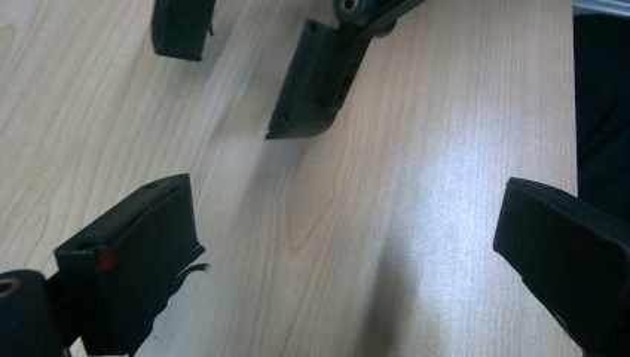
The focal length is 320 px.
Input: Let me know how far beyond the surface at 176,238 the surface at 305,310 sits along the viewing direction. Use a full sentence.
Output: Relative to the camera, the surface at 305,310 is deeper than the surface at 176,238 by 71 millimeters.
Input: If I drew a straight line from the surface at 422,104 to the surface at 559,197, how long would it be? Use a full sentence.
Output: Going straight from the surface at 422,104 to the surface at 559,197 covers 109 millimeters.
Input: i need the depth for the surface at 559,197
Use a full sentence.
Output: The distance from the camera to the surface at 559,197 is 76 millimeters.
Input: I'm checking: the surface at 381,292 further than 60 millimeters from the camera? Return a boolean.
Output: True
Input: Could you estimate how far the surface at 422,104 is from the camera? Use a full sentence.
Output: Seen from the camera, the surface at 422,104 lies at a depth of 176 millimeters.
